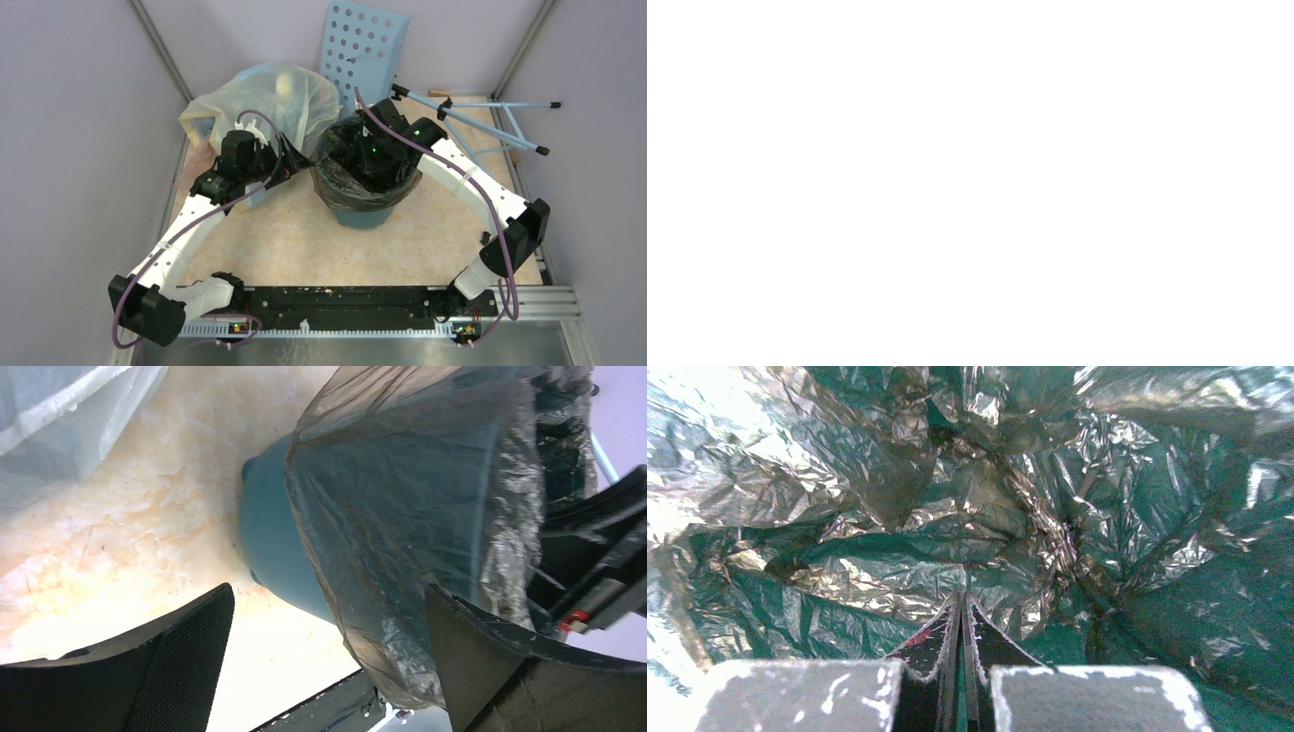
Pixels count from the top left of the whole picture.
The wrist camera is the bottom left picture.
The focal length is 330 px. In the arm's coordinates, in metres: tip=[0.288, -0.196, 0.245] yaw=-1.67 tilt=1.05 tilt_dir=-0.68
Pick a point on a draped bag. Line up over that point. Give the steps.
Draped bag: at (396, 504)
Going straight down, the gripper lands at: (162, 558)
Gap right in the image ≈ 0.037 m
Gap up in the image ≈ 0.041 m
Image right, in the arm's axes = (cos(yaw), sin(yaw)) = (cos(-1.67), sin(-1.67)) = (-0.099, -0.995)
Image up, in the arm's axes = (-sin(yaw), cos(yaw)) = (0.995, -0.099)
Move = gap right × image right + gap up × image up = 0.037 × (-0.099, -0.995) + 0.041 × (0.995, -0.099) = (0.037, -0.041) m
New position = tip + move = (0.288, -0.196) + (0.037, -0.041) = (0.325, -0.237) m
Length of the move = √(0.037² + (-0.041)²) = 0.055 m
Lined up already (within 0.02 m)? 0.055 ≥ 0.02, so no
